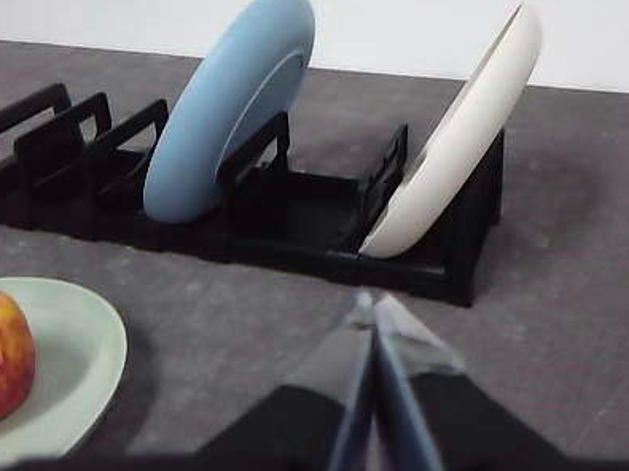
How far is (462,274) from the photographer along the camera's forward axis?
0.460 m

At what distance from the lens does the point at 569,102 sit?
72.8cm

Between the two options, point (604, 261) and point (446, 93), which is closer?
point (604, 261)

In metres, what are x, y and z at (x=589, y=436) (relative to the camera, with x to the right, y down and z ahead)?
(0.143, 0.104, 0.371)

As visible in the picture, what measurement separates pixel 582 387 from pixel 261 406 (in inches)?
13.74

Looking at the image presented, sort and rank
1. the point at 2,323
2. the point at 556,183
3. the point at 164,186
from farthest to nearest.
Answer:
1. the point at 556,183
2. the point at 164,186
3. the point at 2,323

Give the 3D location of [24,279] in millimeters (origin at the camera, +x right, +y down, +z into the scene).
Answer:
(-186, 27, 488)

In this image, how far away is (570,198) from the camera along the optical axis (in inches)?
22.41

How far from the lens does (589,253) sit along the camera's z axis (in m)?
0.504

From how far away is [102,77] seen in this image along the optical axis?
2.891 feet

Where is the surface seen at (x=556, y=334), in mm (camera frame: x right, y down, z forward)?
(148, 61, 436)

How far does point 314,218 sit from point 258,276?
0.250 feet

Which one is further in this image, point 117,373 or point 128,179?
point 128,179

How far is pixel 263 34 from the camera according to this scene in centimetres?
44.3

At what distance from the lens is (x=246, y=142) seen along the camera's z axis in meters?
0.521

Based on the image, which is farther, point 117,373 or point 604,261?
point 604,261

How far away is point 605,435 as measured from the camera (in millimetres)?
371

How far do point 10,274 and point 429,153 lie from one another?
0.324 metres

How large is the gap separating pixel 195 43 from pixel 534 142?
0.475 metres

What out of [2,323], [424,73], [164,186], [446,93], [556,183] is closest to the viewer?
[2,323]

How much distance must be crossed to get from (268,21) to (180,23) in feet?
1.669

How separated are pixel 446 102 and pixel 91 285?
16.32 inches

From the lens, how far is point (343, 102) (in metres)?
0.771
